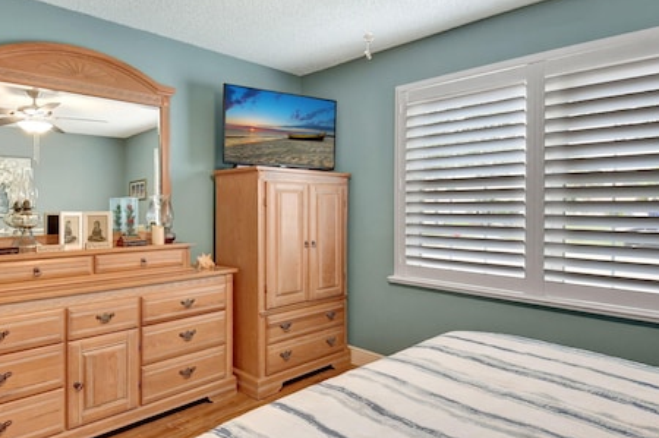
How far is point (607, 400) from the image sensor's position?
150 cm

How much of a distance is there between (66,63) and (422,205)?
2.54m

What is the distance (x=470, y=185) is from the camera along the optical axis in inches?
116

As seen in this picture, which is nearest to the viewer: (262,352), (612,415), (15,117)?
(612,415)

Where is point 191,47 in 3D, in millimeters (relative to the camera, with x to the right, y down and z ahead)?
(-1053, -1297, 3217)

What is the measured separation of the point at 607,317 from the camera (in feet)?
7.98

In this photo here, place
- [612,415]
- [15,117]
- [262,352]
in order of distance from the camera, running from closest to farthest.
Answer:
[612,415] < [15,117] < [262,352]

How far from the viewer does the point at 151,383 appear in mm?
2541

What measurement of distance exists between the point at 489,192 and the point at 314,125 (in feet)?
4.91

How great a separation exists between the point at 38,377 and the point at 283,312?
1.57 meters

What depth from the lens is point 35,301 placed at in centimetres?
209

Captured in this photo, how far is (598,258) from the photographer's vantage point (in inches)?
96.5

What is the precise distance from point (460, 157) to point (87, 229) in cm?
249

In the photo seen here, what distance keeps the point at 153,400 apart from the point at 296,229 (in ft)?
4.88

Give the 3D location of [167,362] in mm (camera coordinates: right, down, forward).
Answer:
(-1014, 898, 2621)

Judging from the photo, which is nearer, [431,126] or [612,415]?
[612,415]

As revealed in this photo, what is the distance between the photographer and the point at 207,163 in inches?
131

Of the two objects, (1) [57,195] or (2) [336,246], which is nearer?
(1) [57,195]

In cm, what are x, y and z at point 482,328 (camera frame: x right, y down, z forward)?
(101, 73, 290)

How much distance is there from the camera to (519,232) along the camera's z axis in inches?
108

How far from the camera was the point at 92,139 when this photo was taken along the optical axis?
2711 millimetres

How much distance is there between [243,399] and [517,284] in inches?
77.9
